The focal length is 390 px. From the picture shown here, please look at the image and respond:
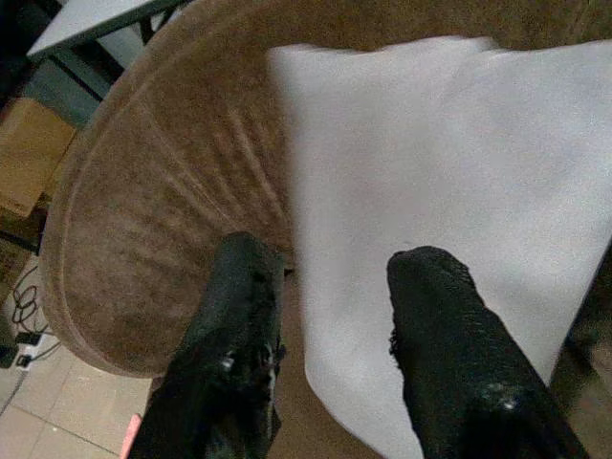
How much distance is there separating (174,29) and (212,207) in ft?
0.724

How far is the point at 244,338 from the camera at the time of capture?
61 mm

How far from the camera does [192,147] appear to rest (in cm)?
48.0

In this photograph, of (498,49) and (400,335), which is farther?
(498,49)

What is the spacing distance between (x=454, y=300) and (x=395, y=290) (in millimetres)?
20

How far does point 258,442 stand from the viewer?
65 millimetres

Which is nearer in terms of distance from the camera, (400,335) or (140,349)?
(400,335)

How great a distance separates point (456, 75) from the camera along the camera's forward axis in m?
0.270

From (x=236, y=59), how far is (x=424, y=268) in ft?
1.322

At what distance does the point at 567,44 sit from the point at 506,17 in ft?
0.160

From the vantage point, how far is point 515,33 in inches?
11.58

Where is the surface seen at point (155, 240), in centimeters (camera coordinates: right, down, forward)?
(-20.3, 2.0, 52.6)

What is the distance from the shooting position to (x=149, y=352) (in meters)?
0.569

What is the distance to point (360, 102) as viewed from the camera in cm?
30.9

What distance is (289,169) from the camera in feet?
1.513

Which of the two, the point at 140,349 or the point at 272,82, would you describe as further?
the point at 140,349

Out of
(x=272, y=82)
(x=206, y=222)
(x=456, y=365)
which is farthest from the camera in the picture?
(x=206, y=222)

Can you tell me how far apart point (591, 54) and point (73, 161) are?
1.840 ft

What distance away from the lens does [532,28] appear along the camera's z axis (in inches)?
11.32

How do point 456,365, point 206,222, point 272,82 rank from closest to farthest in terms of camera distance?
point 456,365 < point 272,82 < point 206,222

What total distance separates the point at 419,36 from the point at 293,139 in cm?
16.6

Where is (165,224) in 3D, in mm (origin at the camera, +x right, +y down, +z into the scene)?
(-187, -2, 522)

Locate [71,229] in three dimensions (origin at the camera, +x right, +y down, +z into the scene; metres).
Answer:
(-0.302, 0.004, 0.501)
